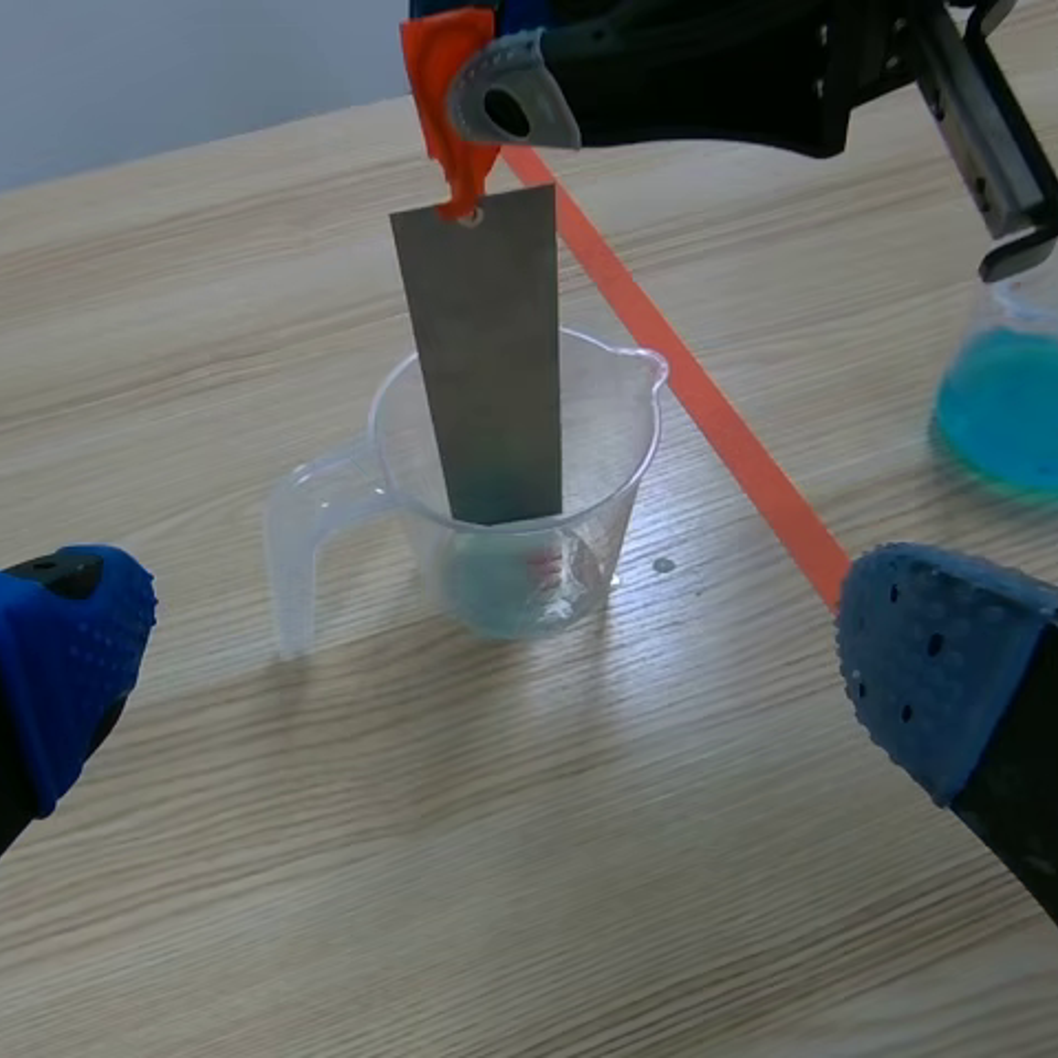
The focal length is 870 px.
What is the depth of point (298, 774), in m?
0.30
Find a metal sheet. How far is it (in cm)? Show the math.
Position in the image: (481, 281)
Opposite edges: (424, 373), (556, 348)
Span in the image = √((556 - 424)² + (373 - 348)²) = 134 px
True span ≈ 3.9 cm
Depth = focal length × true span / span in the image = 870 × 3.9 / 134 = 25.3 cm
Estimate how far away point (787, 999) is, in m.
0.25
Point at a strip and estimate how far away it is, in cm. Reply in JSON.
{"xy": [776, 497], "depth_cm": 35.8}
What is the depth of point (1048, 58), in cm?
54.4
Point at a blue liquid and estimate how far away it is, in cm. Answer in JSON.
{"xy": [1030, 406], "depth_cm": 32.5}
